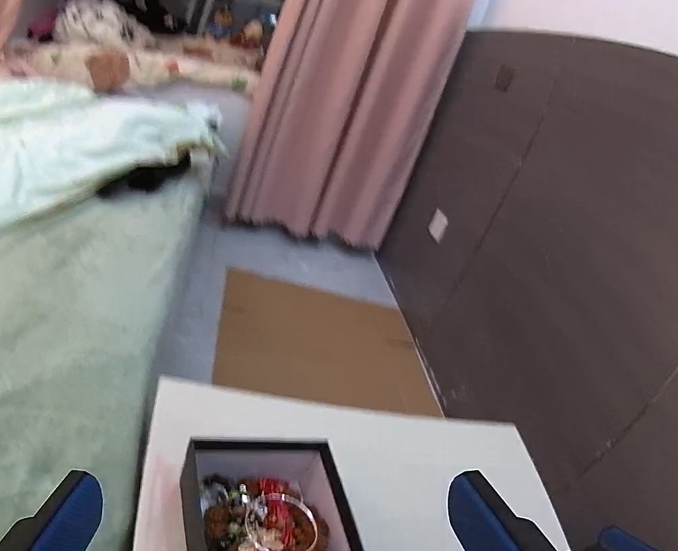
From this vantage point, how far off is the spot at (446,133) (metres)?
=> approximately 1.580 m
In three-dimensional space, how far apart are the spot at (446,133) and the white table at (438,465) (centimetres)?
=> approximately 145.8 cm
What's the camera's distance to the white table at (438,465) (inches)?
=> approximately 15.4 in
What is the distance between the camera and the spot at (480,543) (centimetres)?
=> approximately 8.3 cm
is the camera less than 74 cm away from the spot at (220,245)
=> no
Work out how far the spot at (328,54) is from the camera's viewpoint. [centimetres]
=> approximately 143.2 cm
